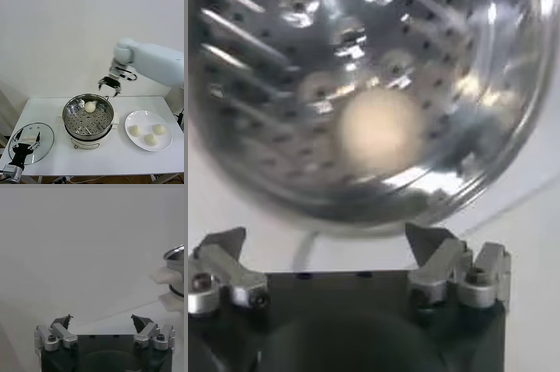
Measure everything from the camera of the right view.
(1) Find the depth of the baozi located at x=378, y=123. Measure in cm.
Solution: 35 centimetres.
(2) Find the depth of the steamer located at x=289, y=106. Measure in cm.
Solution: 36 centimetres.
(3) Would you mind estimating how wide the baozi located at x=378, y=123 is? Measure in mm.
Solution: 71 millimetres.
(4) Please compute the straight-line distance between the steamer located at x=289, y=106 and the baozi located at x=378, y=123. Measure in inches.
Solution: 3 inches.
